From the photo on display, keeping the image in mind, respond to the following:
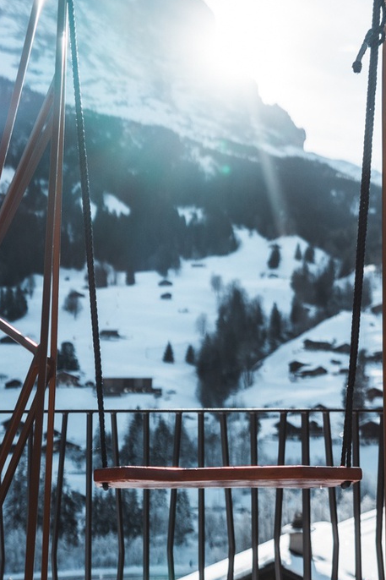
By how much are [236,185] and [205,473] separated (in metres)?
62.6

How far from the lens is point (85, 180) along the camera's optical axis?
7.18 feet

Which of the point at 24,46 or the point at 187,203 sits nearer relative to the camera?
the point at 24,46

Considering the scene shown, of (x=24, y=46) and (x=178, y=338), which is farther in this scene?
(x=178, y=338)

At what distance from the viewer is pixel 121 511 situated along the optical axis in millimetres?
3455

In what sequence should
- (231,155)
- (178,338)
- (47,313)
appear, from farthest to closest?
1. (231,155)
2. (178,338)
3. (47,313)

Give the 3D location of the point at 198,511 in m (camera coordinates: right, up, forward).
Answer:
(0.02, -0.94, 3.20)

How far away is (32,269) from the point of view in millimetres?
44422

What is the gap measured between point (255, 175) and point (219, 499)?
3575cm

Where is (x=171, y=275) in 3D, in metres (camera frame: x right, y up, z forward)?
(-1.64, 1.10, 56.95)

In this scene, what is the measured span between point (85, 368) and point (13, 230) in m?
12.2

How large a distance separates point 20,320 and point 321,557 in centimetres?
3782

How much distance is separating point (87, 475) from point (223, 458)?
1.95 feet

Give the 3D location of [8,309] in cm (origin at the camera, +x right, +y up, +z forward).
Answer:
(-946, -102, 3925)

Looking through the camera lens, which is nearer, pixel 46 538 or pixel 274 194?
pixel 46 538

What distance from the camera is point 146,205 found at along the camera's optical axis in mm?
57728

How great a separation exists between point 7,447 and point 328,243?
183ft

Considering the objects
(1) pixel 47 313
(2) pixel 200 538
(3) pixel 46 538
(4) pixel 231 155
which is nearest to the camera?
(1) pixel 47 313

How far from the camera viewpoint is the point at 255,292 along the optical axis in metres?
55.3

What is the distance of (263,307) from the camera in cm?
5351

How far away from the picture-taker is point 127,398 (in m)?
45.2

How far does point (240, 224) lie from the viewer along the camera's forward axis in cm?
6052

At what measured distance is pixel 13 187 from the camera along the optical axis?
209cm
